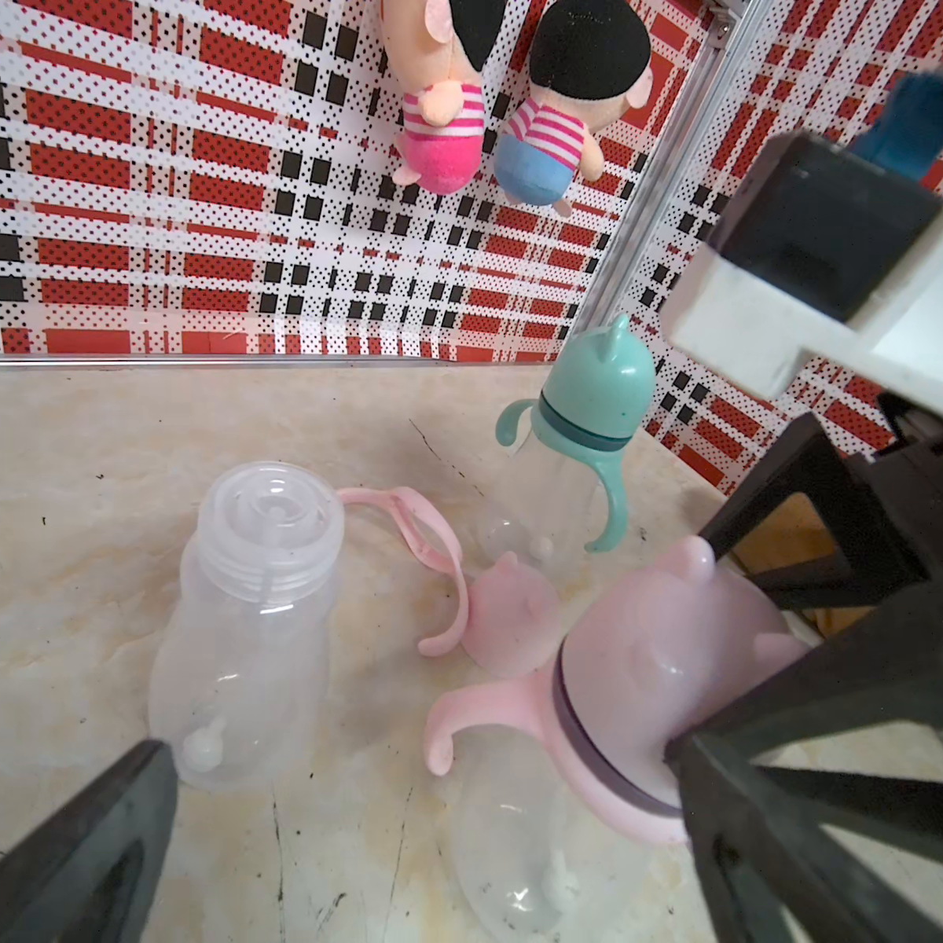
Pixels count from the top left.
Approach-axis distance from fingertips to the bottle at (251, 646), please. 9 cm
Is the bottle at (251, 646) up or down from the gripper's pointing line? down
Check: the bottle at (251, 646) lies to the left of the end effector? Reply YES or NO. YES
